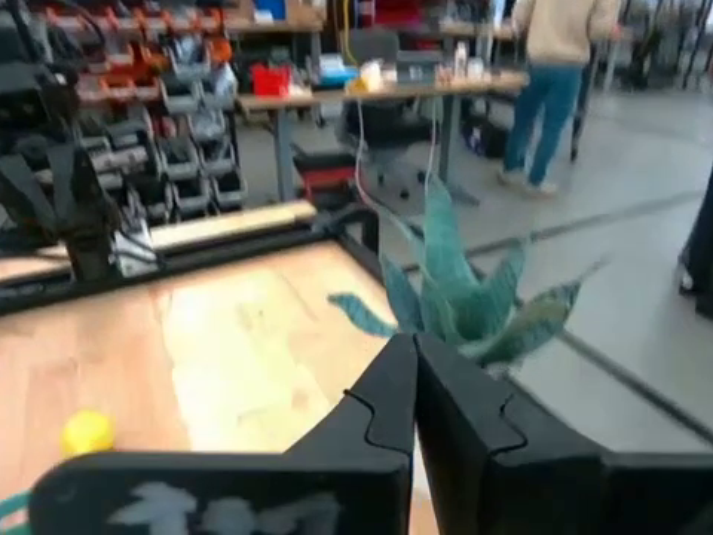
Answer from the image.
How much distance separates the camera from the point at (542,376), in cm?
Roughly 169.5 centimetres from the viewpoint.
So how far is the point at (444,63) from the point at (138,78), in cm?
Best guess: 165.8 centimetres.
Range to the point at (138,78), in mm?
That's 1894 millimetres.
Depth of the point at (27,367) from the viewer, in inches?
21.1 inches, roughly.
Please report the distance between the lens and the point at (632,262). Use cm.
About 239.7 centimetres from the camera.
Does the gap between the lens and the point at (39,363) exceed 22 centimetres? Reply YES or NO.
YES
